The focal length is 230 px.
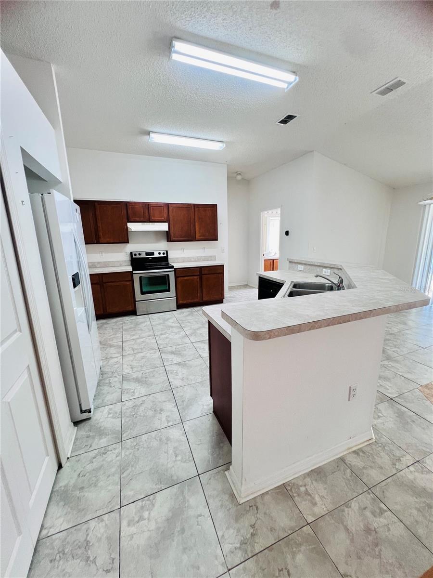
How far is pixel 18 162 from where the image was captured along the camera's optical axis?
1218mm

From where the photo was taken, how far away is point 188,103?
2635 millimetres

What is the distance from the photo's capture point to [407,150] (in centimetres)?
361

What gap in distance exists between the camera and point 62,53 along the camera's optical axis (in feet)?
6.26

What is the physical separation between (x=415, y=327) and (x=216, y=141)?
4308 millimetres

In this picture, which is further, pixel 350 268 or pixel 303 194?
pixel 303 194

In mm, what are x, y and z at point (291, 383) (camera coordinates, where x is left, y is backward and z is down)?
(-399, -1211, 504)

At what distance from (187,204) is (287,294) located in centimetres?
299

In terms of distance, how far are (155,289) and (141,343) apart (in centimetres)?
133

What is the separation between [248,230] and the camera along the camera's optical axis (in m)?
6.41

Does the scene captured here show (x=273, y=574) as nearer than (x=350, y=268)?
Yes

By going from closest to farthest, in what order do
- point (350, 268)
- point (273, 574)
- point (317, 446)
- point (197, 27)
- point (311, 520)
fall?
1. point (273, 574)
2. point (311, 520)
3. point (317, 446)
4. point (197, 27)
5. point (350, 268)

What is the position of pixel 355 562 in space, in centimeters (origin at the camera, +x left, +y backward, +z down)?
(-62, -101, 122)

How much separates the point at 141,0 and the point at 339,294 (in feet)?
7.55

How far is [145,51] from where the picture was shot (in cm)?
190

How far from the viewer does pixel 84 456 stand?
5.04 ft

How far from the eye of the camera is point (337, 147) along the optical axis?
383 cm

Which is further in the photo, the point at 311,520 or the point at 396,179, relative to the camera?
the point at 396,179

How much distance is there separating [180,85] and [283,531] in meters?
3.57

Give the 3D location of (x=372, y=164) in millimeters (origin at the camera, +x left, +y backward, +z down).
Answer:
(-2944, -4281, -2337)

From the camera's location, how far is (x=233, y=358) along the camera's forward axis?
118 cm

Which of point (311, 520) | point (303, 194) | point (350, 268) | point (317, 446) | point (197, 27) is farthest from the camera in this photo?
point (303, 194)

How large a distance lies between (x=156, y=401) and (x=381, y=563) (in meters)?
1.64
